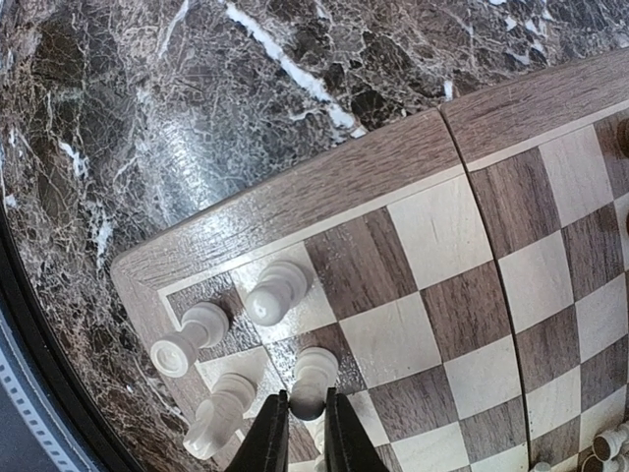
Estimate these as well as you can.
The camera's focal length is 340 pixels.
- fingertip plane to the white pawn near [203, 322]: 1 in
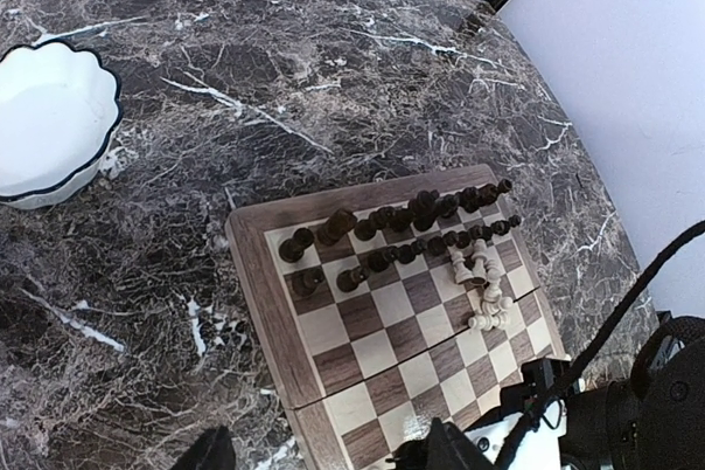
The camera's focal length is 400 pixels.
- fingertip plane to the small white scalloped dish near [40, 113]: 8 in
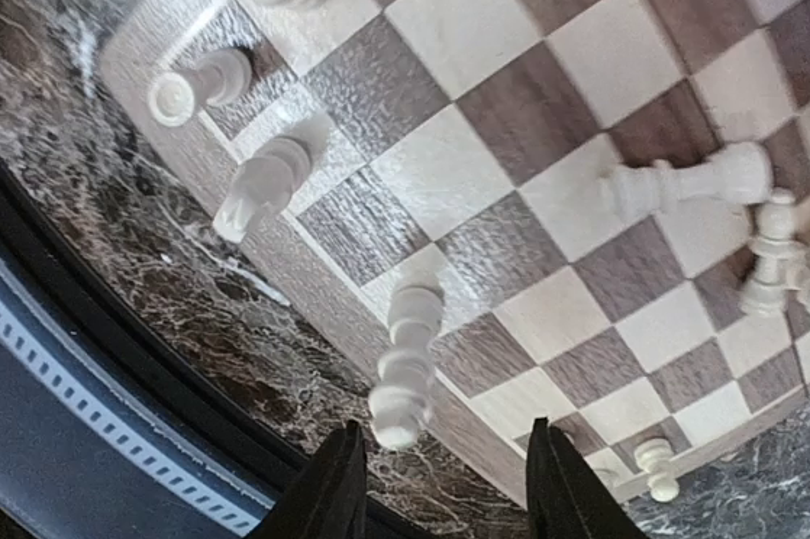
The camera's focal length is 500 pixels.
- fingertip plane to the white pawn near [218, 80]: 2 in
